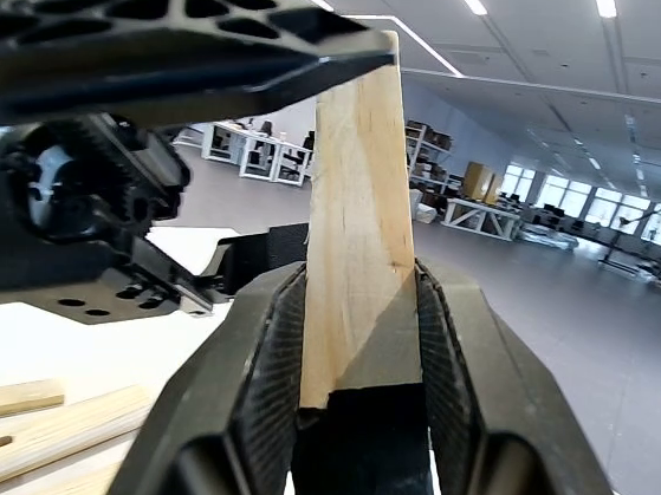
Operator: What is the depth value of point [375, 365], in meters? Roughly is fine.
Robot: Approx. 0.08 meters.
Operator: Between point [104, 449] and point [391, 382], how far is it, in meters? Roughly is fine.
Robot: Approx. 0.32 meters.
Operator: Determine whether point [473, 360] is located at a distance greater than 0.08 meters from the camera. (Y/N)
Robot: N.
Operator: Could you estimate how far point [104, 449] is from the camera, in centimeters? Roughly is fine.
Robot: Approx. 30 centimeters.
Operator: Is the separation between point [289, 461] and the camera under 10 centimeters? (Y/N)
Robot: Y.
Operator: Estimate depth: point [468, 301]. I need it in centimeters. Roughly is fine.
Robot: Approx. 7 centimeters.
